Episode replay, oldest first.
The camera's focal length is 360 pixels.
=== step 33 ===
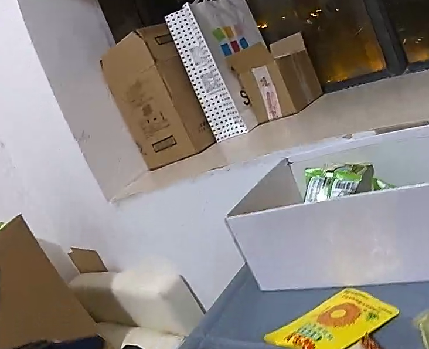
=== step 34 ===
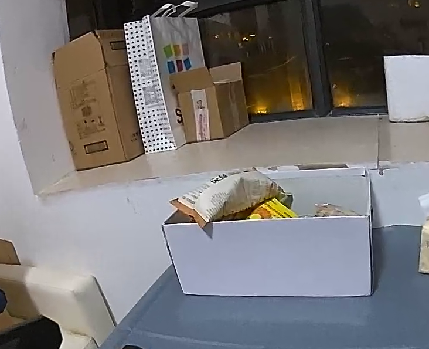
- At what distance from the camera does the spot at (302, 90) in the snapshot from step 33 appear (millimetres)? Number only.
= 958
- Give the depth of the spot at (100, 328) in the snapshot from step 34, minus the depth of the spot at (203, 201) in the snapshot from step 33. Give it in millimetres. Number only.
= 173
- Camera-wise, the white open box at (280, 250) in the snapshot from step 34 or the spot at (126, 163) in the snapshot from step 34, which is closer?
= white open box at (280, 250) in the snapshot from step 34
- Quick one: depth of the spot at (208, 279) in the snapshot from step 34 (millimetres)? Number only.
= 509
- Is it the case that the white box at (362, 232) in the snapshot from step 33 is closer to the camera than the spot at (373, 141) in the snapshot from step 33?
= Yes
